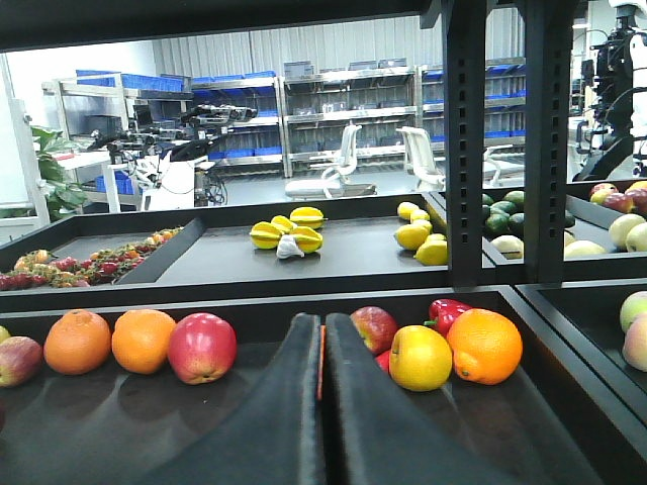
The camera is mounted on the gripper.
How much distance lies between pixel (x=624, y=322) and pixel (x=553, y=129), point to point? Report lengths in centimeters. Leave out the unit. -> 29.6
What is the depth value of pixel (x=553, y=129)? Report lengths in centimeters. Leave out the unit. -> 72.7
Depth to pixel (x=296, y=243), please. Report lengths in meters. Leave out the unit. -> 1.238
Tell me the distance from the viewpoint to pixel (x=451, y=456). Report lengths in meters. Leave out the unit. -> 0.065
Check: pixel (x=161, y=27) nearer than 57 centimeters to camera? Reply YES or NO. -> NO.
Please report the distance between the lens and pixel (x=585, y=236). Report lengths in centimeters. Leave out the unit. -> 125.5
